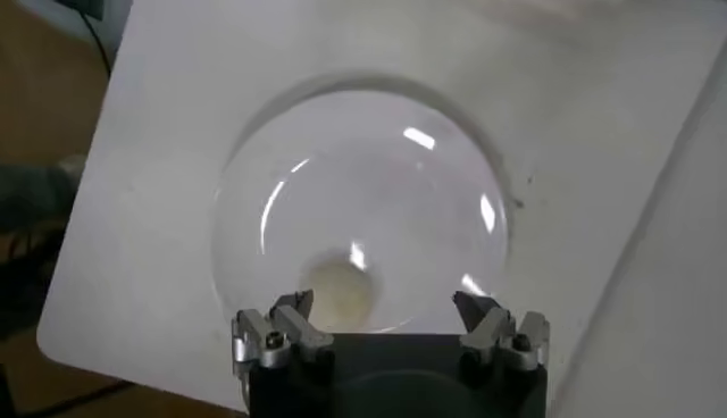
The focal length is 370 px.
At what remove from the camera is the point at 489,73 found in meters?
0.400

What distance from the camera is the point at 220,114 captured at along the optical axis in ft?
1.239

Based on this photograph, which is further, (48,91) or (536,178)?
(48,91)

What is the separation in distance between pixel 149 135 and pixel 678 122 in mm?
589

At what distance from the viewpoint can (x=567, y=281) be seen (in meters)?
0.454

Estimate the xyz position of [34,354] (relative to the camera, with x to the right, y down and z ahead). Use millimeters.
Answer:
(-1036, 448, 1149)

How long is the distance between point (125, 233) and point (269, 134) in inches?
7.31

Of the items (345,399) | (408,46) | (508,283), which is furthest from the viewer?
(508,283)

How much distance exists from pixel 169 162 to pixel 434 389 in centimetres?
35.5

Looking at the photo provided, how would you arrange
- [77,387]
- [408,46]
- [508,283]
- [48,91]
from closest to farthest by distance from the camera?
[408,46] < [508,283] < [48,91] < [77,387]

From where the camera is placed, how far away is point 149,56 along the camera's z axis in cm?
36.1

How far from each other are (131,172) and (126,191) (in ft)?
0.068

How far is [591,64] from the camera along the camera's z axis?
16.16 inches

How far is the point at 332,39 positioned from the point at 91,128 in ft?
3.199

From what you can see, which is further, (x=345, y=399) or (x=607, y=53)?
(x=607, y=53)

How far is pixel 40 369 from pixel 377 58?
145.2 cm

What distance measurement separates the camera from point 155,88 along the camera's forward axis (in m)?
0.367

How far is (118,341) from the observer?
40.6 cm

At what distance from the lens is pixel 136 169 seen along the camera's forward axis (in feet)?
1.239

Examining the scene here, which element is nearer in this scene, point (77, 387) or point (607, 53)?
point (607, 53)

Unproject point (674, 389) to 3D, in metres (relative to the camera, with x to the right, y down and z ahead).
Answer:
(0.379, 0.221, 0.457)

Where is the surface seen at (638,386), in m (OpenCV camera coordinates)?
(0.337, 0.218, 0.457)

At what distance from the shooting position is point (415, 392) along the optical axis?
129mm
